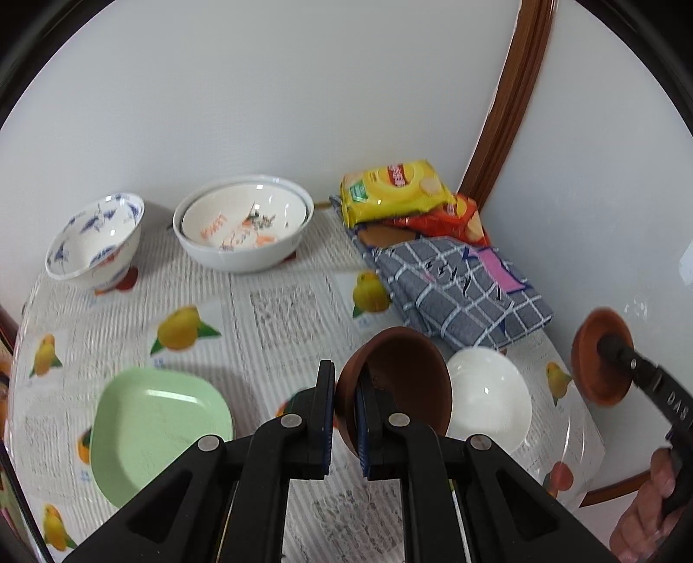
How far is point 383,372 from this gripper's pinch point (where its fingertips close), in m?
0.02

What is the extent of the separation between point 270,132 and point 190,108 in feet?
0.46

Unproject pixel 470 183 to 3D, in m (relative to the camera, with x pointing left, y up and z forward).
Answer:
(-0.316, 0.291, 0.558)

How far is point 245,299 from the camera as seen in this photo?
1.011ft

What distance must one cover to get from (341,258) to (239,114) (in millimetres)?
278

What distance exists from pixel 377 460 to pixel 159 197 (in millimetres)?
470

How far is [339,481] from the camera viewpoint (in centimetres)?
20.4

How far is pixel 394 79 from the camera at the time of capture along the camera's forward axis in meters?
0.34

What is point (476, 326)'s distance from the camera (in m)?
0.27

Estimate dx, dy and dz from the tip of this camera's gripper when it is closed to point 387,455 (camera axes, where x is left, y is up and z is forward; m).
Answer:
(-0.013, -0.008, -0.066)

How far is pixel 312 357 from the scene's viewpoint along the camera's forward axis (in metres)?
0.28

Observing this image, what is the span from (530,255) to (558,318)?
0.519 feet

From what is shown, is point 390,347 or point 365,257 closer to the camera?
point 390,347

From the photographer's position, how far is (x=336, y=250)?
0.40 metres

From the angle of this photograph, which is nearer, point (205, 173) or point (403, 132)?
point (205, 173)

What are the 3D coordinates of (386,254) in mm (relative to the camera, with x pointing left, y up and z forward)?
(-58, 61, 343)

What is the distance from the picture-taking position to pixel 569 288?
1.341ft

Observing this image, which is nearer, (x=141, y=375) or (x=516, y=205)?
(x=141, y=375)

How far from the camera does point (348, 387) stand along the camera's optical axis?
0.10m

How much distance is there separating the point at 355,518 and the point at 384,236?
0.39m

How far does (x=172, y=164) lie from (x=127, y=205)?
0.10 metres

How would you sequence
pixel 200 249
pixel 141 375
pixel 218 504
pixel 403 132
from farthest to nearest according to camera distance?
1. pixel 403 132
2. pixel 200 249
3. pixel 141 375
4. pixel 218 504

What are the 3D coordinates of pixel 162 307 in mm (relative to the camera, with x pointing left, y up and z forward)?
(226, -8, 279)

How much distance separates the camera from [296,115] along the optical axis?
345 millimetres

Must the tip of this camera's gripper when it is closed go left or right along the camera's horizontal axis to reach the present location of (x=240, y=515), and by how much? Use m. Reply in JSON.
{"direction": "left", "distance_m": 0.021}

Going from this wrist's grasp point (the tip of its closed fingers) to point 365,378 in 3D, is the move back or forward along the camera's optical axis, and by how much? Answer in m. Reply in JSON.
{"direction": "back", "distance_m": 0.030}

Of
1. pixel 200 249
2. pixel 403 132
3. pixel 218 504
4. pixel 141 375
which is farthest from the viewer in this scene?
pixel 403 132
